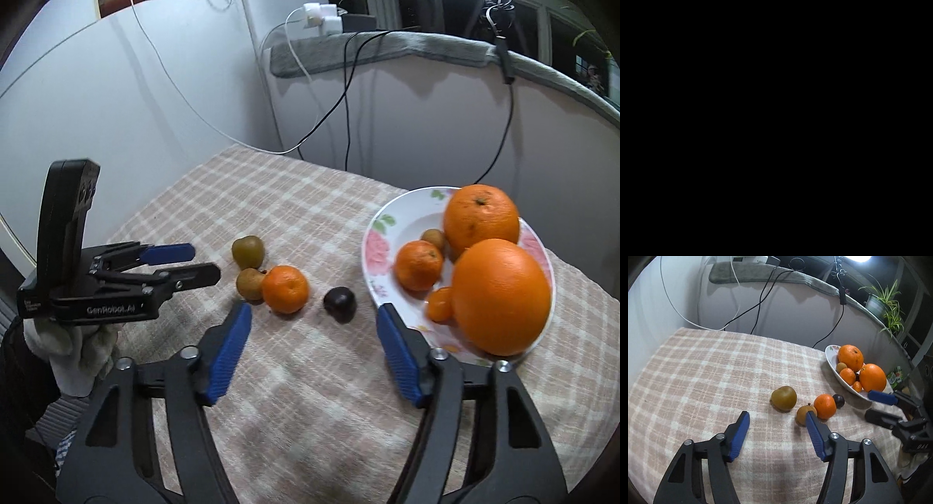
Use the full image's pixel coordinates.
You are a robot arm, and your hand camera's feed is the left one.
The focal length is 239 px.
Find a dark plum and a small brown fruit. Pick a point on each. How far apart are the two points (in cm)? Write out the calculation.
Dark plum: at (340, 304), depth ~ 16.9 cm
Small brown fruit: at (434, 239), depth ~ 17.5 cm
Difference across the image ~ 9.2 cm
Depth difference = 17.5 - 16.9 = 0.6 cm
Straight-line distance = sqrt(difference across the image**2 + depth difference**2) = sqrt(9.2**2 + 0.6**2) = 9.2 cm
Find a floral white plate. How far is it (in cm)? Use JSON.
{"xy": [378, 232], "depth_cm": 19.2}
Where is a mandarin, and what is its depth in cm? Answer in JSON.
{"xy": [286, 289], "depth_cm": 17.1}
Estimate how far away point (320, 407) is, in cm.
13.2
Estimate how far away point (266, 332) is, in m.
0.179
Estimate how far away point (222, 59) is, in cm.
35.2
